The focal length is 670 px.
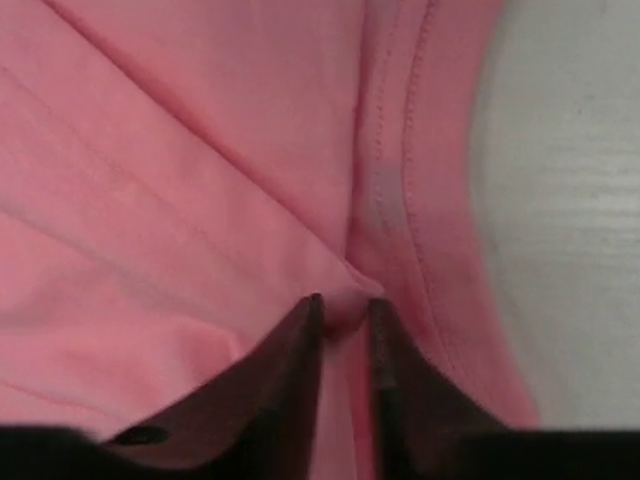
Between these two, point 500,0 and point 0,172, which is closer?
point 500,0

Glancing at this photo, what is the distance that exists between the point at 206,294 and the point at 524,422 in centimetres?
9.0

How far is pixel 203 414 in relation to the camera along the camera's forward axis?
8.6 cm

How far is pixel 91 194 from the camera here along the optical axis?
17.6 centimetres

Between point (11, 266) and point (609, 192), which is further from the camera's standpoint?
point (11, 266)

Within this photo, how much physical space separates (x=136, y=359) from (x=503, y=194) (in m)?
0.113

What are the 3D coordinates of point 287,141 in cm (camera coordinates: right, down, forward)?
(-0.7, -2.3, 16.0)

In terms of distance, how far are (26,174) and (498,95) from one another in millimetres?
121

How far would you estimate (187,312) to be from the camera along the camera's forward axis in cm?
18.5

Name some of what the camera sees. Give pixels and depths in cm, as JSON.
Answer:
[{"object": "t-shirt", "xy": [132, 74], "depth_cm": 16.6}]

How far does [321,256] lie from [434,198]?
0.031m

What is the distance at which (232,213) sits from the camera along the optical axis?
16.8 centimetres

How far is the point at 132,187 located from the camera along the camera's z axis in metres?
0.173

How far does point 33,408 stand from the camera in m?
0.219

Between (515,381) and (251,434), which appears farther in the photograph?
(515,381)

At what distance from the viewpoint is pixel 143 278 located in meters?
0.182

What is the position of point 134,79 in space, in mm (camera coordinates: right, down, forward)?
(-45, -39, 166)

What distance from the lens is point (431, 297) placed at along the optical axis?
166 millimetres
